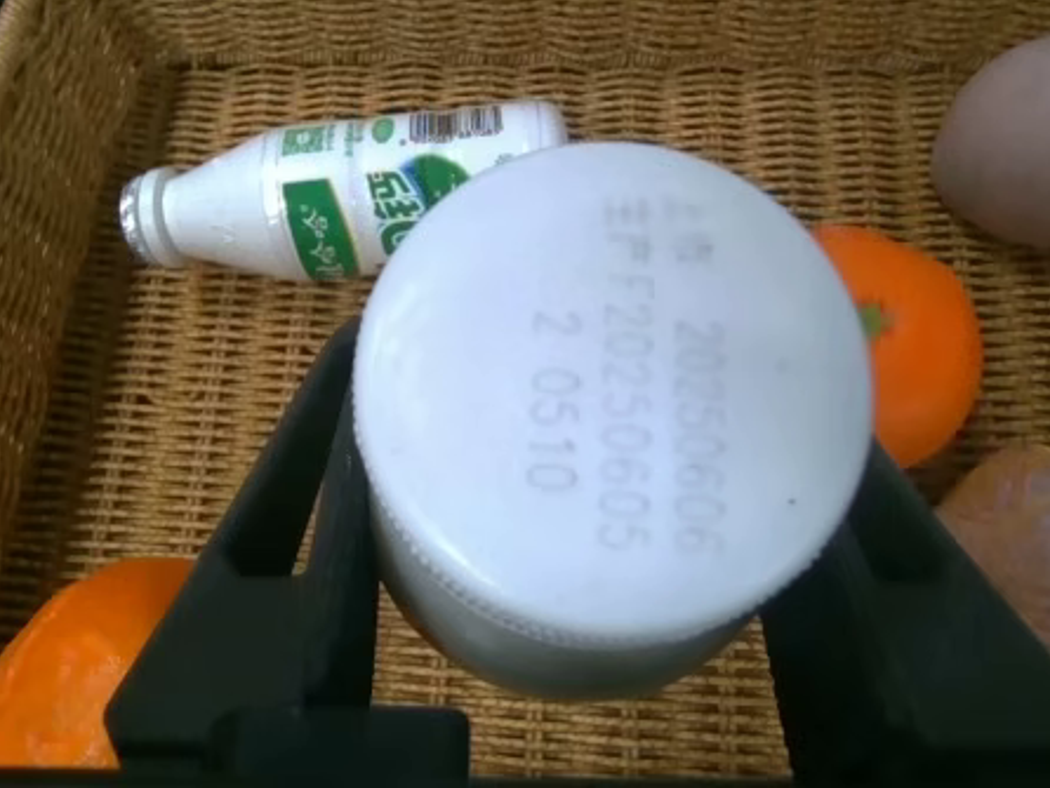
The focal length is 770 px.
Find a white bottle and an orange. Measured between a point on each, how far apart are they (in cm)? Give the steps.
White bottle: at (297, 210), depth ≈ 23.9 cm
Orange: at (909, 292), depth ≈ 20.5 cm
Gap across the image ≈ 17.6 cm
Depth gap = 23.9 − 20.5 = 3.4 cm
Total distance = √(gap across the image² + depth gap²) = √(17.6² + 3.4²) = 17.9 cm
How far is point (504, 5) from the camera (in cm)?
28.8
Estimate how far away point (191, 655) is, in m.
0.080
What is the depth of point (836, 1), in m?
0.277
